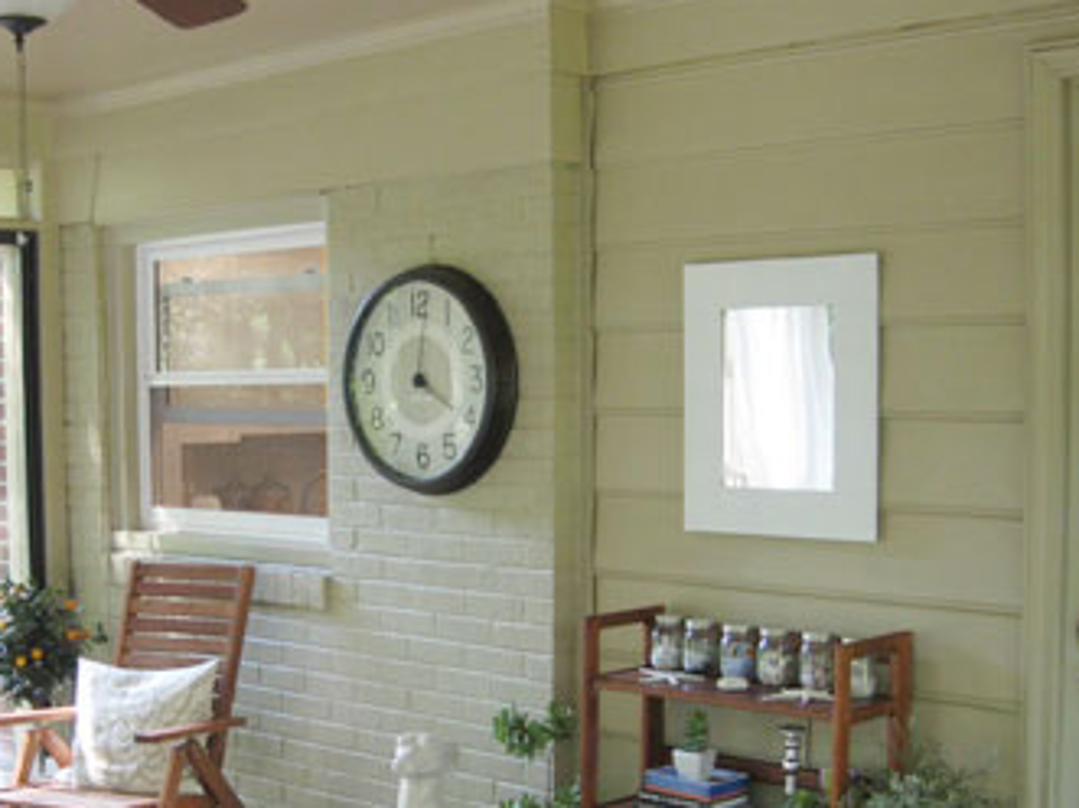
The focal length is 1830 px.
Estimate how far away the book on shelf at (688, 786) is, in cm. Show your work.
Opposite edges: (642, 780), (749, 785)
True size ≈ 24.8 cm
Size in pixels = √((749 - 642)² + (785 - 780)²) = 107 px
Depth = focal length × true size / size in pixels = 1830 × 24.8 / 107 = 424.1 cm
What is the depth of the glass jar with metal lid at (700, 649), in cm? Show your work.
Opposite edges: (702, 618), (697, 675)
True size ≈ 13.4 cm
Size in pixels = √((702 - 697)² + (675 - 618)²) = 57 px
Depth = focal length × true size / size in pixels = 1830 × 13.4 / 57 = 430.2 cm
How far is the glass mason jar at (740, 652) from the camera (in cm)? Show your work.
Opposite edges: (739, 623), (735, 679)
True size ≈ 12.9 cm
Size in pixels = √((739 - 735)² + (679 - 623)²) = 56 px
Depth = focal length × true size / size in pixels = 1830 × 12.9 / 56 = 421.6 cm
